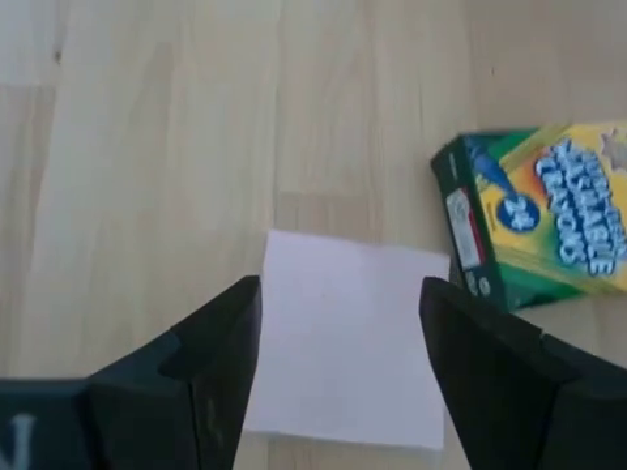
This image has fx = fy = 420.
Between pixel x=327, y=85 and pixel x=397, y=375, which is at greater depth?
pixel x=327, y=85
How far away does pixel x=46, y=26 sit from the point where this was shot? [inches] A rough figure will do.
7
what is distance of pixel x=389, y=397 to the camera
[inches] A rough figure will do.
7
What's the range from the camera to pixel x=20, y=370? [inches] A rough figure will do.
6
Find the depth of pixel x=161, y=77. [inches] A rough figure will do.
7
Pixel x=183, y=385 — depth? [inches] A rough figure will do.
2
